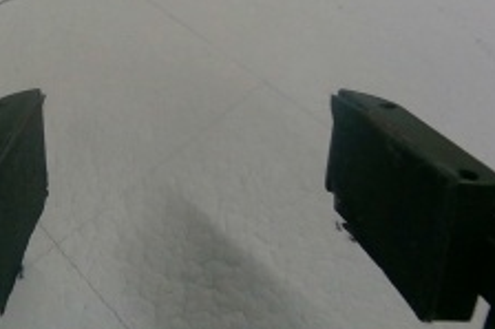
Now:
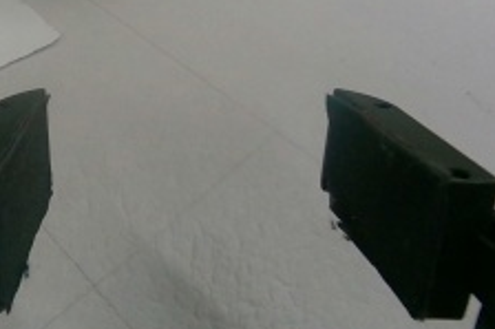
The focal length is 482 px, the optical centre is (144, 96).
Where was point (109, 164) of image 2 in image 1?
[80, 116]
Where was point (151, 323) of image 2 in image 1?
[117, 284]
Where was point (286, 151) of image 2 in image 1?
[274, 102]
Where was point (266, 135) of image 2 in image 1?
[253, 85]
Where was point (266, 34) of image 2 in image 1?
out of view
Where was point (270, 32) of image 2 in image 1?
out of view
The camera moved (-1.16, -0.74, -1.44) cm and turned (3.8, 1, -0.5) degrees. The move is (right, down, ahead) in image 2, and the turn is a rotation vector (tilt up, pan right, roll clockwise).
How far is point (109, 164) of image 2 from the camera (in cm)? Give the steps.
In image 1: (80, 116)
Lens distortion: small
With the camera's turn undone = (80, 116) rotated by (-3.8, -1, 0.5) degrees = (71, 148)
Disparity in x = 71 - 109 = -38 px
Pixels from centre = 71 - 144 = -73 px
Depth = (focal length * move right - pixels from centre * move ahead) / disparity = (482 * (-1.16) - (-73) * (-1.44)) / (-38) = (-559.12 - 105.12) / (-38) = -664.24 / (-38) = 17.5 cm
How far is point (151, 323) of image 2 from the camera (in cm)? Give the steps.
In image 1: (117, 284)
Lens distortion: small
With the camera's turn undone = (117, 284) rotated by (-3.8, -1, 0.5) degrees = (106, 322)
Disparity in x = 106 - 151 = -45 px
Pixels from centre = 106 - 144 = -38 px
Depth = (focal length * move right - pixels from centre * move ahead) / disparity = (482 * (-1.16) - (-38) * (-1.44)) / (-45) = (-559.12 - 54.72) / (-45) = -613.84 / (-45) = 13.6 cm
